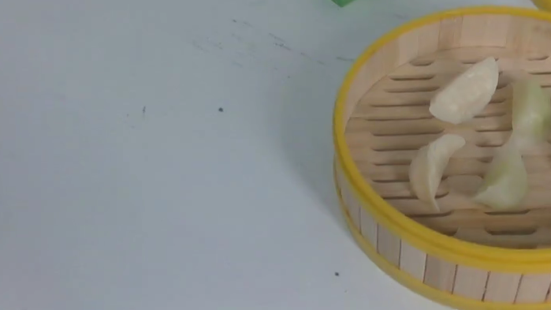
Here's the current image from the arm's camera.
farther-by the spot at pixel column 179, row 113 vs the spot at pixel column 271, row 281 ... 11.8 cm
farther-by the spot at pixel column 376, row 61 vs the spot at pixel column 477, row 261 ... 12.4 cm
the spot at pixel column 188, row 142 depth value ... 57.4 cm
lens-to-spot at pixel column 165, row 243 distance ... 51.1 cm
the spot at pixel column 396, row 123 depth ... 51.1 cm
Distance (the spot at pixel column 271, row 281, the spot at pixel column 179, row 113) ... 18.4 cm
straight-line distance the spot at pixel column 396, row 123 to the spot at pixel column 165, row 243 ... 18.5 cm
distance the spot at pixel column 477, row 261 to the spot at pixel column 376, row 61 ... 18.3 cm
